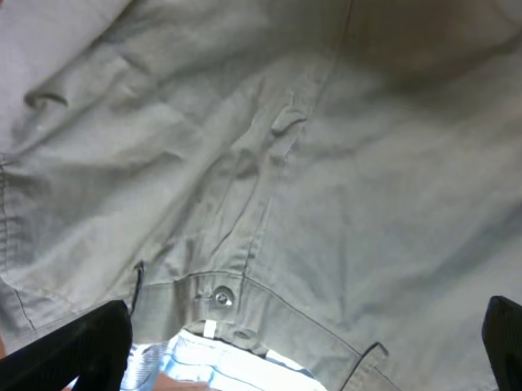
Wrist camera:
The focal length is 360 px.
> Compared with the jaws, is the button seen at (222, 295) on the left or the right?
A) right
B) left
B)
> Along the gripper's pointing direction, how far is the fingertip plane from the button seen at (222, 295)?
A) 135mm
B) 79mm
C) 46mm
A)
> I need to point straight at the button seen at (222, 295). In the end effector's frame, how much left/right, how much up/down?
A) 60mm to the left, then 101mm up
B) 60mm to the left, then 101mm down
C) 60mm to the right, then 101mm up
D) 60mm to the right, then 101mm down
B)
